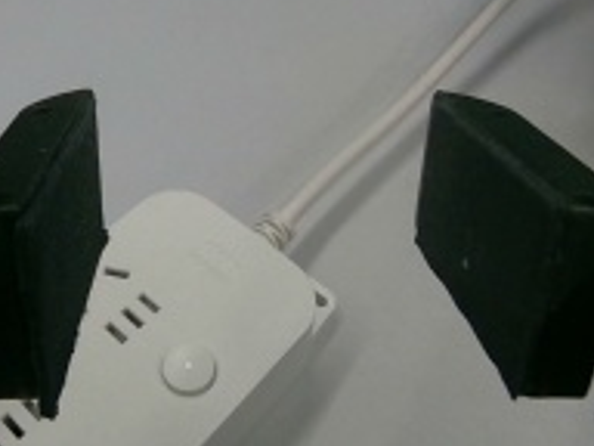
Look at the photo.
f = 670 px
Operator: Checking: how far is the surface at (140,156) from the surface at (140,38)?
Robot: The estimated distance from the surface at (140,38) to the surface at (140,156) is 7.4cm.
Operator: Checking: how far is the surface at (267,69) from the surface at (524,311)?
Robot: The estimated distance from the surface at (524,311) to the surface at (267,69) is 23.5cm.
Operator: Checking: how far is the surface at (403,4) from the surface at (471,165)?
Robot: The estimated distance from the surface at (471,165) to the surface at (403,4) is 26.4cm.
Operator: How far into the scene is the surface at (542,323), counting from the camera?
Robot: The distance between the camera and the surface at (542,323) comes out to 8.4cm.
Operator: Is the surface at (140,156) or is the surface at (471,165) the farther one from the camera?
Robot: When the surface at (140,156) and the surface at (471,165) are compared by camera distance, the farther is the surface at (140,156).
Operator: distance from camera to the surface at (140,38)?
Robot: From the lens, the surface at (140,38) is about 30.8cm away.
